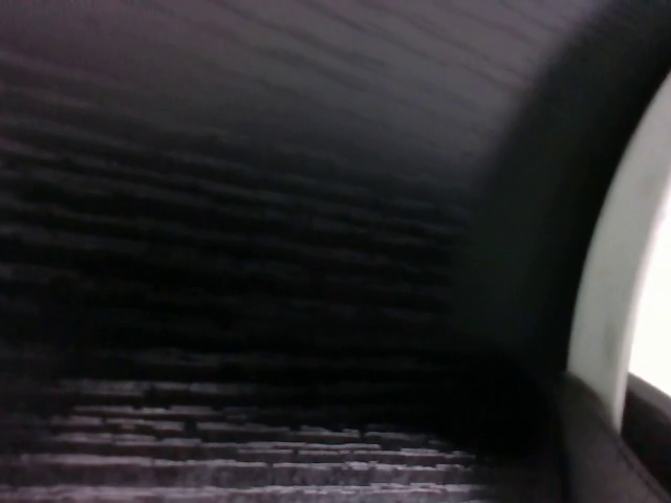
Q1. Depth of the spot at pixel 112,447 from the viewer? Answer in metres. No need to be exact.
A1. 0.09 metres.

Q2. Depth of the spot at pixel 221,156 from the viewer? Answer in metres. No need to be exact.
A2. 0.09 metres.

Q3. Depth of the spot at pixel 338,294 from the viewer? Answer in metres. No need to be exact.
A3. 0.10 metres.

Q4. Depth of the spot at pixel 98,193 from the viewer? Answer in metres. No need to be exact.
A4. 0.08 metres.

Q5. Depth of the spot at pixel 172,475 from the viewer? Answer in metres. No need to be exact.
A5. 0.09 metres.

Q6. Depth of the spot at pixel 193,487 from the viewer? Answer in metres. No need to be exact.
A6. 0.07 metres.

